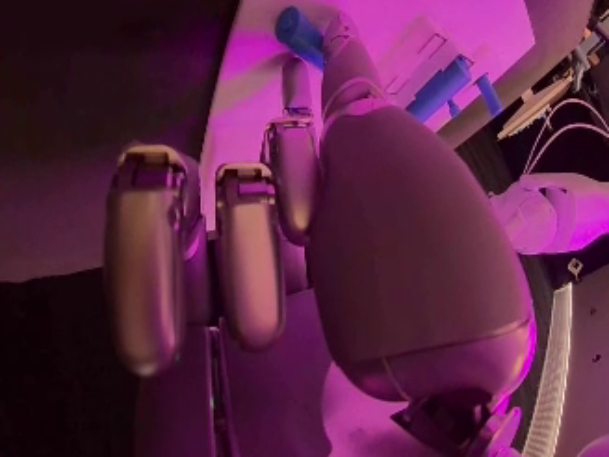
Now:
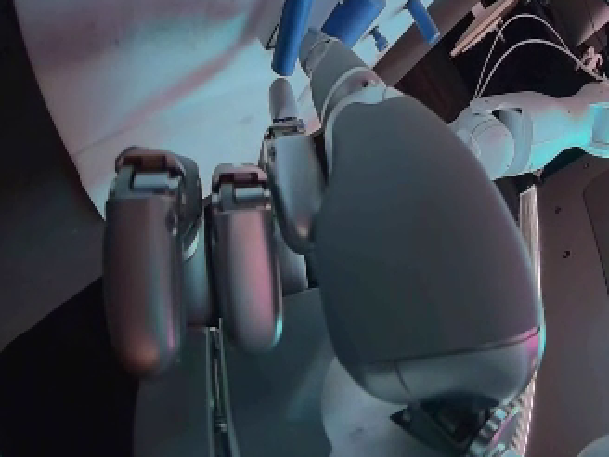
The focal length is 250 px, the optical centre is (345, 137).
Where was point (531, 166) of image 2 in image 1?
[571, 245]
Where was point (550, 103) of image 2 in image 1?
[593, 185]
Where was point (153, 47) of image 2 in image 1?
[310, 65]
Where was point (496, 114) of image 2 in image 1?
[542, 191]
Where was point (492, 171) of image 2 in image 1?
[536, 244]
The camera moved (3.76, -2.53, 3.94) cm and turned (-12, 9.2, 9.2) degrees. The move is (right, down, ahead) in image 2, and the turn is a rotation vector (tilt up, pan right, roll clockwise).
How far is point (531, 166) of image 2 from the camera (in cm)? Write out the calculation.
Match in image 1: (571, 245)
Lens distortion: too large to triangulate
Depth by eye ~ 36.1 cm
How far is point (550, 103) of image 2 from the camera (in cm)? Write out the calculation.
Match in image 1: (593, 185)
Lens distortion: too large to triangulate
Depth by eye ~ 34.3 cm
